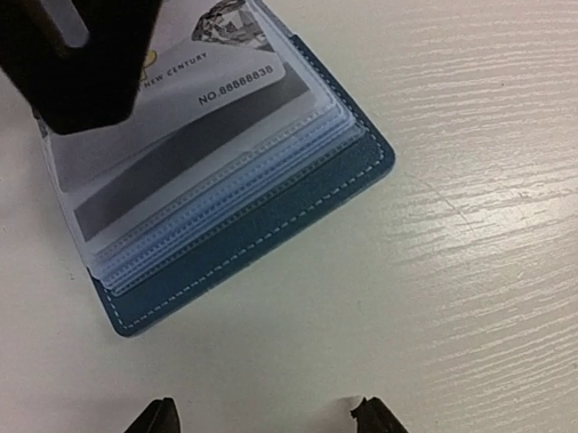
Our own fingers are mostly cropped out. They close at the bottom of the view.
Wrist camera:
EE vertical move in image to aim at the card holder @ 265,225 - Up.
